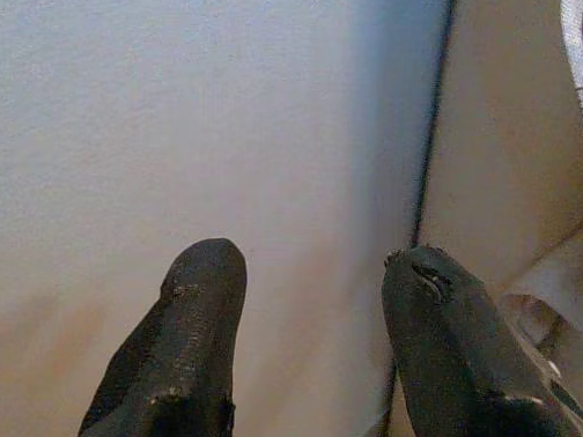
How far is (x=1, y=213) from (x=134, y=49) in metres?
0.10

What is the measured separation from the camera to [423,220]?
20.08 inches

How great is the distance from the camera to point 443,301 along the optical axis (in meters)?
0.07

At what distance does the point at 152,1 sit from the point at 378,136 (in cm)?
23.0

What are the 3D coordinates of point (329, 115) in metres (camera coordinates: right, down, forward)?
(0.027, -0.075, 0.347)

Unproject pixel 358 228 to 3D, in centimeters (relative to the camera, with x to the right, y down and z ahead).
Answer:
(6.2, 1.0, 44.7)

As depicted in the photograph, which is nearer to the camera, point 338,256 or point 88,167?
point 88,167

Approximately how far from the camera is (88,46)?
209mm

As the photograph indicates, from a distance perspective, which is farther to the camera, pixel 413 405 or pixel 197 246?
pixel 197 246

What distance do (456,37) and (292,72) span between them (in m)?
0.17

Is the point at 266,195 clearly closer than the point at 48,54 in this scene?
No

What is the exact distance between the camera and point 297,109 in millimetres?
322

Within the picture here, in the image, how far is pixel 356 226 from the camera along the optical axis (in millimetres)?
443

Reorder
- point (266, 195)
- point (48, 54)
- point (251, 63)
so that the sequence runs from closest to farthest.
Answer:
point (48, 54)
point (251, 63)
point (266, 195)

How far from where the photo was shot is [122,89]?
228mm

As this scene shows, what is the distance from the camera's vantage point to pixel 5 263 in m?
0.22

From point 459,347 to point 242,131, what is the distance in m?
0.24

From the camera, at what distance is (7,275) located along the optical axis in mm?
224

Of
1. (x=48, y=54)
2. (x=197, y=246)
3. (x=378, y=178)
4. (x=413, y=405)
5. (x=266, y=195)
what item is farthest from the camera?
(x=378, y=178)

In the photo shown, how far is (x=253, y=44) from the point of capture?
273mm

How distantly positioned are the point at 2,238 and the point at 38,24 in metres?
0.10

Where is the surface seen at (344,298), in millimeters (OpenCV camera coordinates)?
(54, 84, 494)

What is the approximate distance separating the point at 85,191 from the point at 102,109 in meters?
0.04
